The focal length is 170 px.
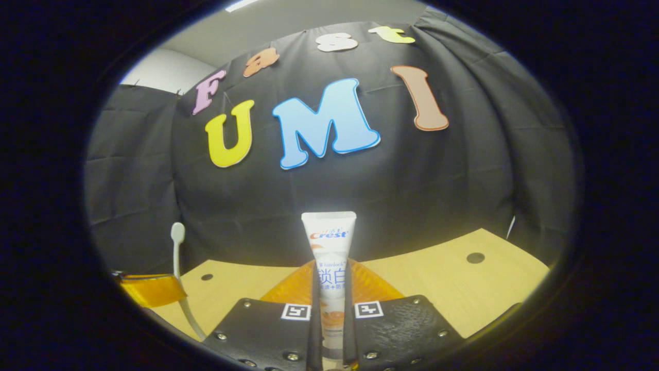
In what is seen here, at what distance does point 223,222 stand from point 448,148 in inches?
37.00

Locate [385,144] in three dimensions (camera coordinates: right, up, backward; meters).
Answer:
(0.180, 0.197, -0.471)

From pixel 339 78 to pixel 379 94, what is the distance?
0.525 feet

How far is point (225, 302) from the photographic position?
11.68 inches

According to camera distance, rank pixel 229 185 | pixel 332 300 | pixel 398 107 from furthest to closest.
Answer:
pixel 229 185, pixel 398 107, pixel 332 300

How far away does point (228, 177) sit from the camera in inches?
23.69

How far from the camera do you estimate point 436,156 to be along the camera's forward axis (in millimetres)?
452

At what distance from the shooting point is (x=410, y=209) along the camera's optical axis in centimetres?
49.4

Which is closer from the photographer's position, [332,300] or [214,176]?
[332,300]

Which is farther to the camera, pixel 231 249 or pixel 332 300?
pixel 231 249

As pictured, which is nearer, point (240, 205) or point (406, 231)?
point (406, 231)

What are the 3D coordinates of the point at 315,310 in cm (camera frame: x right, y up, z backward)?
(-0.6, -6.6, -7.2)

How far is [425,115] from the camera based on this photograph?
1.386 feet

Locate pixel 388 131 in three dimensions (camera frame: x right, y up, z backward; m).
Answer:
(0.192, 0.245, -0.461)

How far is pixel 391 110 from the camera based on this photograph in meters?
0.44

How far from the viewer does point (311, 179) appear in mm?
536

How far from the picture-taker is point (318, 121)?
0.50 metres

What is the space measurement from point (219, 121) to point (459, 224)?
1100 mm

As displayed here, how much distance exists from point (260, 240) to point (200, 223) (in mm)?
397

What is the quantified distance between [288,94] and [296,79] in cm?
8.4

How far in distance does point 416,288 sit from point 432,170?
401mm

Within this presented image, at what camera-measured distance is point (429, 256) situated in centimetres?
38.3

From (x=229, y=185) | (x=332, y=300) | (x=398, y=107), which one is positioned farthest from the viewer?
(x=229, y=185)
